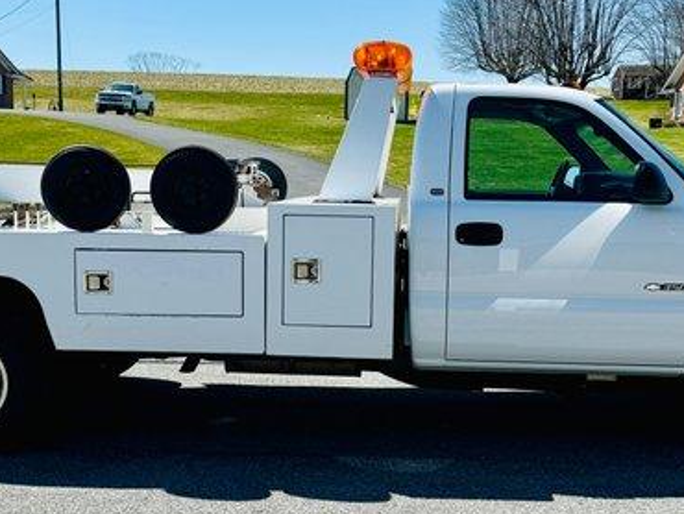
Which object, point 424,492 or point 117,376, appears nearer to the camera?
point 424,492

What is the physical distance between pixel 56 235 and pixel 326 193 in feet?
4.66

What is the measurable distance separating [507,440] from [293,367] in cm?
142

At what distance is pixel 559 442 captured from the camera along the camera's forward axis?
6776 millimetres

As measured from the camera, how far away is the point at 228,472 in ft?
20.1

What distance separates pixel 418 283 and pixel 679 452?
72.0 inches

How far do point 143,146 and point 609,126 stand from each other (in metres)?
34.5

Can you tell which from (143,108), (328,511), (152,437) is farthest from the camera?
(143,108)

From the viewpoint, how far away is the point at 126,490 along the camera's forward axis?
5.81 metres

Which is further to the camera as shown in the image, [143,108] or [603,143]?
[143,108]

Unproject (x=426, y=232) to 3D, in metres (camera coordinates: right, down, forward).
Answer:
(0.43, -0.13, 6.08)

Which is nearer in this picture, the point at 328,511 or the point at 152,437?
the point at 328,511

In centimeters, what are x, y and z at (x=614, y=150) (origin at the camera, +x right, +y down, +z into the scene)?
(143, -56, 626)

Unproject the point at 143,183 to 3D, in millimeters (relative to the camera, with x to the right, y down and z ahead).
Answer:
(-1256, -460, 7548)

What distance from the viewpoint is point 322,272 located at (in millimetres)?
6054

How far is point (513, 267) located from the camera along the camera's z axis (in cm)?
606

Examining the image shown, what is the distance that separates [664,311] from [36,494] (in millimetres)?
3251

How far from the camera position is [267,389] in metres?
8.14

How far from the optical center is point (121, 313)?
6169mm

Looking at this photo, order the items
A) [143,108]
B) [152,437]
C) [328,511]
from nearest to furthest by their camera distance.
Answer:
[328,511], [152,437], [143,108]

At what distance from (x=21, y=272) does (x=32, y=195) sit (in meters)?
1.13

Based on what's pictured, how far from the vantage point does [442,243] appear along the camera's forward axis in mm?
6066

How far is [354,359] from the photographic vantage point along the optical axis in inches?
241
